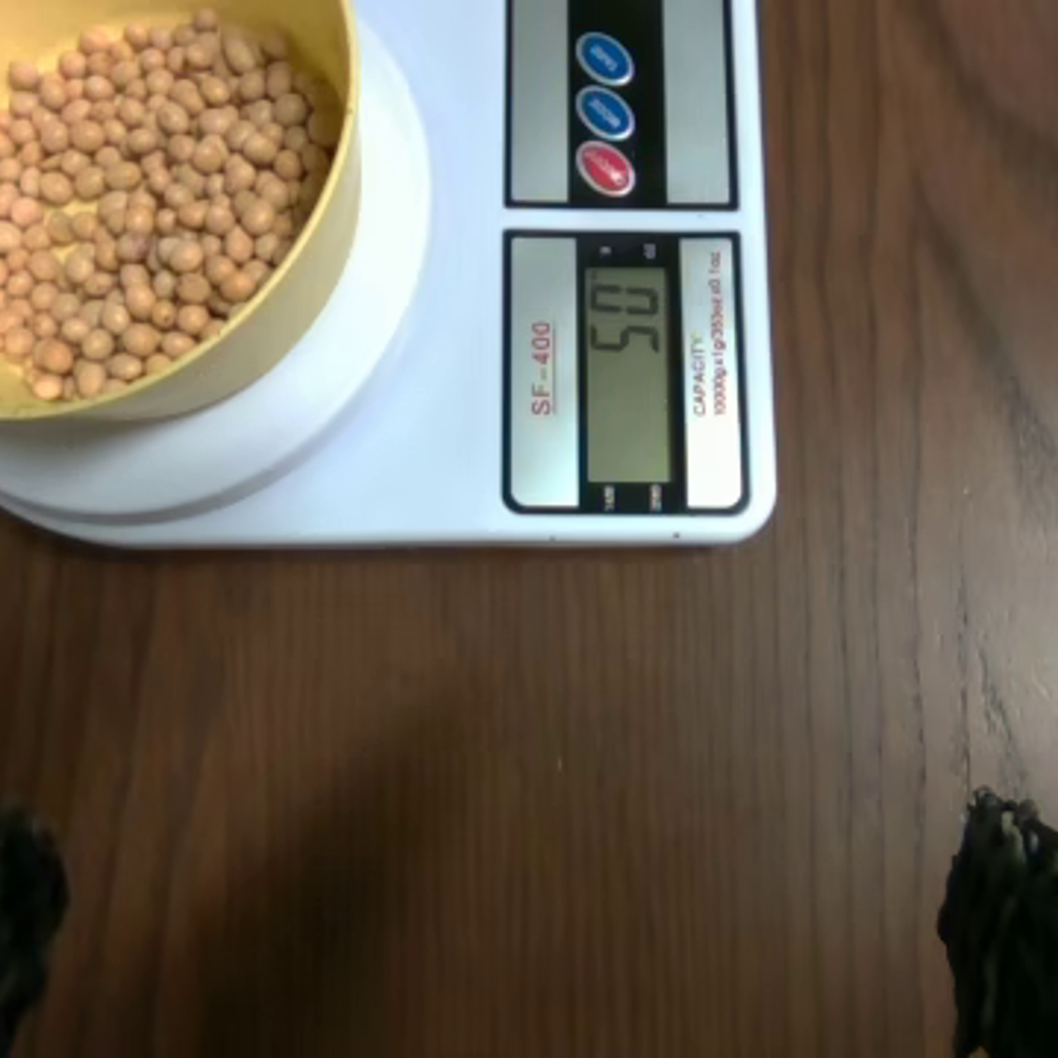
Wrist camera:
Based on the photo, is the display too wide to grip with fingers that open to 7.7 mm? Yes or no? yes
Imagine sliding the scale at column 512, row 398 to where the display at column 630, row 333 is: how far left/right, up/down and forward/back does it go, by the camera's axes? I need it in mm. 27 mm to the right, then 15 mm up, then 3 mm forward
